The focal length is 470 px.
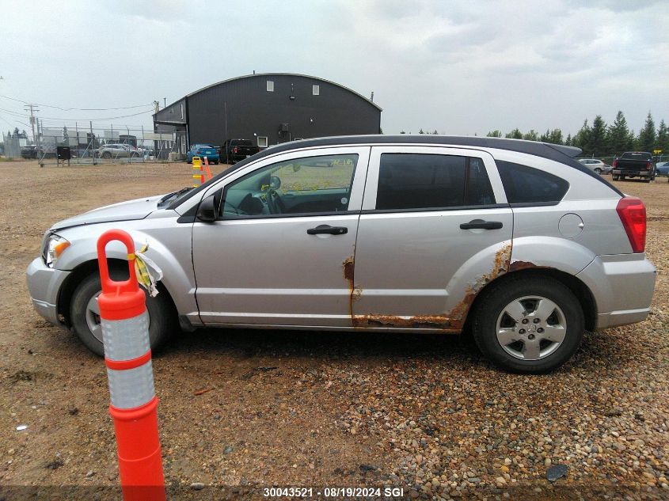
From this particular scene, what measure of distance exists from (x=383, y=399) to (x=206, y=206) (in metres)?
1.87

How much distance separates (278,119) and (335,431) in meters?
45.9

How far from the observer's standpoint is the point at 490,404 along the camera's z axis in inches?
123

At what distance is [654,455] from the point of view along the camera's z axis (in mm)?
2625

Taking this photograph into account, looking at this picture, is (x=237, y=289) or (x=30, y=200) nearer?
(x=237, y=289)

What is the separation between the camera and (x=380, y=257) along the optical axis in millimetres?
3412

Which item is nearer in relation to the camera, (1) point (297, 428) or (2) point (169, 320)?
(1) point (297, 428)

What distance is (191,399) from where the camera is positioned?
3.20 m

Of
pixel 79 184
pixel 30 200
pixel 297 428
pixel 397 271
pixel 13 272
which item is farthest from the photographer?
pixel 79 184

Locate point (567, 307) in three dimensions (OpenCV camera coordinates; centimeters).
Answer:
(165, 41, 334)

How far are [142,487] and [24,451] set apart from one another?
127 centimetres

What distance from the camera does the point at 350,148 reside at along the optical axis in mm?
3596

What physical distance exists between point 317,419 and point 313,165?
1.87m

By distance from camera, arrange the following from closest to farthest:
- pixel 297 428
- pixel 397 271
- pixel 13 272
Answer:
pixel 297 428 < pixel 397 271 < pixel 13 272

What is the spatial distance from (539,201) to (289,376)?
223cm

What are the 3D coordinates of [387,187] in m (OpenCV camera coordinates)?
(0.39, -0.46, 3.49)

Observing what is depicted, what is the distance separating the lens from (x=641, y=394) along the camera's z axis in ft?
10.7

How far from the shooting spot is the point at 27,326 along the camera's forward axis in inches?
174

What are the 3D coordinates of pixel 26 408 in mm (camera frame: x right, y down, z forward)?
(-2008, 1027, 3066)

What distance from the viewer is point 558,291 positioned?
3340 millimetres

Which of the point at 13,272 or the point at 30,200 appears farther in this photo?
the point at 30,200

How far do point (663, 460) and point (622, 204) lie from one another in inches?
65.7

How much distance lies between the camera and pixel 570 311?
334 centimetres
